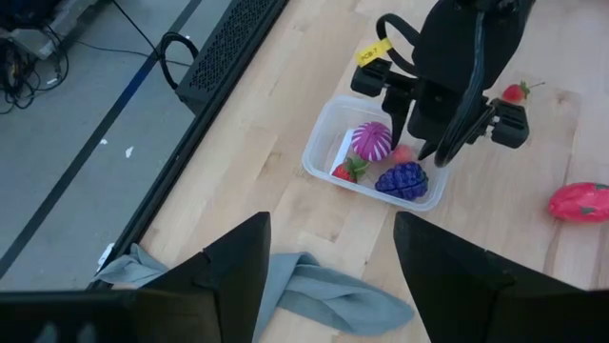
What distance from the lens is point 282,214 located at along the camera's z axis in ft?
1.39

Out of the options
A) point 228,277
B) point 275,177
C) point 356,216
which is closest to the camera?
point 228,277

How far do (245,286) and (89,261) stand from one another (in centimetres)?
162.3

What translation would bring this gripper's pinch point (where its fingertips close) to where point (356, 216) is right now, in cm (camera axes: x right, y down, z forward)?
(5.5, 3.7, 30.0)

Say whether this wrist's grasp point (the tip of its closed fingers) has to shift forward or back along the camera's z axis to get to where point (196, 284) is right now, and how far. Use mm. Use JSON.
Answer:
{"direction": "back", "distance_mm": 50}

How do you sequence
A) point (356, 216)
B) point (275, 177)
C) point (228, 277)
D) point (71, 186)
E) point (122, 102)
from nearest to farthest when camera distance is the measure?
point (228, 277) → point (356, 216) → point (275, 177) → point (71, 186) → point (122, 102)

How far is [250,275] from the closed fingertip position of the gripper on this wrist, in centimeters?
3.9

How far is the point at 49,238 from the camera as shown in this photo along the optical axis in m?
1.42

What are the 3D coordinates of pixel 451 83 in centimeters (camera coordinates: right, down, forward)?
(10.4, -6.5, 21.9)

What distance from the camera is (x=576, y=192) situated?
1.132 feet

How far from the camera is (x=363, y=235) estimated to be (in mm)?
400

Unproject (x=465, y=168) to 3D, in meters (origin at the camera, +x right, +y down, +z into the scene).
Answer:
(0.214, -0.008, 0.413)

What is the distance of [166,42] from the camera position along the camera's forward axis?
1.38m

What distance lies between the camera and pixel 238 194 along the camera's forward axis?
44.3cm

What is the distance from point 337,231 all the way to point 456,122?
0.21 meters

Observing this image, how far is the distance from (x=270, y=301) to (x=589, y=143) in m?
0.46

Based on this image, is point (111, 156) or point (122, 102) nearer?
point (111, 156)

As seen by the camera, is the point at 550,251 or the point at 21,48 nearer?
the point at 550,251

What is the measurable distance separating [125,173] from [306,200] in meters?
1.37

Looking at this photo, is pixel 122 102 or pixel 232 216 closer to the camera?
pixel 232 216

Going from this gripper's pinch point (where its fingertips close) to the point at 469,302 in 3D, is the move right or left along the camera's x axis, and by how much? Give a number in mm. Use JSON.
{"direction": "right", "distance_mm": 25}

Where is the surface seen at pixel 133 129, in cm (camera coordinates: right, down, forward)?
(-88.4, -23.0, 156.1)

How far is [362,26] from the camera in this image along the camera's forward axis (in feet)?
1.71

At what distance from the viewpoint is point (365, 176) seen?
418 mm

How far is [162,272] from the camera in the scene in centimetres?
40.1

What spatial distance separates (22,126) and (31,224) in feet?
1.98

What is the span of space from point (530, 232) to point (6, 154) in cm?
226.0
